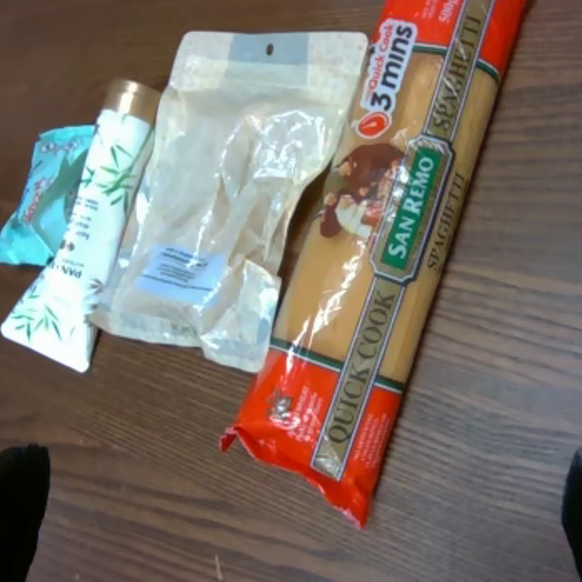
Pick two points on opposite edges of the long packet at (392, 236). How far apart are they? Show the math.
Physical size ≈ 7.2 cm
Edges: (317, 213), (446, 254)
Size in the image = √((446 - 317)² + (254 - 213)²) = 135 px
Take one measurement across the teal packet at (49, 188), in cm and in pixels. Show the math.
Physical size ≈ 12.1 cm
Edges: (19, 263), (75, 127)
Size in the image = √((75 - 19)² + (263 - 127)²) = 147 px
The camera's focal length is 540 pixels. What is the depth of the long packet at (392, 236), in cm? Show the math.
Distance = focal length × physical size / size in the image = 540 × 7.2 / 135 = 28.8 cm
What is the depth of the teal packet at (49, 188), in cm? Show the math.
Distance = focal length × physical size / size in the image = 540 × 12.1 / 147 = 44.4 cm
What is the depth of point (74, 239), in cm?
38.1
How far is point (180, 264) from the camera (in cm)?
34.2
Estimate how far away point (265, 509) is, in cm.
30.5
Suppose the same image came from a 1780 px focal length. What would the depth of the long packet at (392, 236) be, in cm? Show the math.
Distance = focal length × physical size / size in the image = 1780 × 7.2 / 135 = 94.9 cm
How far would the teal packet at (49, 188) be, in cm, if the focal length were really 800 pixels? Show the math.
Distance = focal length × physical size / size in the image = 800 × 12.1 / 147 = 65.9 cm
